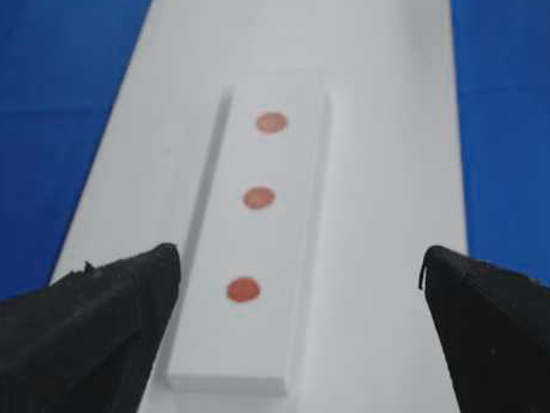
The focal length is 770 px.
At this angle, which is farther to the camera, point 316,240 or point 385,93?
point 385,93

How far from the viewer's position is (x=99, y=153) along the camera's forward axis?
1.558 ft

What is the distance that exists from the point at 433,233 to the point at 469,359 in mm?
265

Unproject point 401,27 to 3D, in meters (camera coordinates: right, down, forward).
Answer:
(0.086, -0.122, 0.527)

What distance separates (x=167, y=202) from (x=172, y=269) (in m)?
0.280

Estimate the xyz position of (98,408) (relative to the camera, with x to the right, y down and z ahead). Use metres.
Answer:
(-0.031, 0.035, 0.133)

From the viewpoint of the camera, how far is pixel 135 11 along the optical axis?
58.4cm

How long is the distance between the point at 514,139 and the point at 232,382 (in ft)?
0.725

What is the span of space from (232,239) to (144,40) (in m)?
0.223

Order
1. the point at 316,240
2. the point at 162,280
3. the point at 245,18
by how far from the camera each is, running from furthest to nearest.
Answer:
the point at 245,18 > the point at 316,240 > the point at 162,280

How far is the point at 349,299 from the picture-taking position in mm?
377

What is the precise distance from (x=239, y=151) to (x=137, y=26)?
0.623 feet

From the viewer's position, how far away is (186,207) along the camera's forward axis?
43.3 centimetres

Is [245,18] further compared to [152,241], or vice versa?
[245,18]

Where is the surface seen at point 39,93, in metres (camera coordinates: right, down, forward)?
(-0.159, -0.076, 0.526)

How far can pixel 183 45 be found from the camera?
1.779 ft

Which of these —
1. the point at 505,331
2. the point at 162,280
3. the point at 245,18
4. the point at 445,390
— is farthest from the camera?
the point at 245,18

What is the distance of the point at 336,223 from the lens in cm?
41.2

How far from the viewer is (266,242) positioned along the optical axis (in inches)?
15.11

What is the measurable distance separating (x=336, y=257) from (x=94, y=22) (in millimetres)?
295

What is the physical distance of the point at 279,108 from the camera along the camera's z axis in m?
0.453

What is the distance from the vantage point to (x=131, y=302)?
0.135m
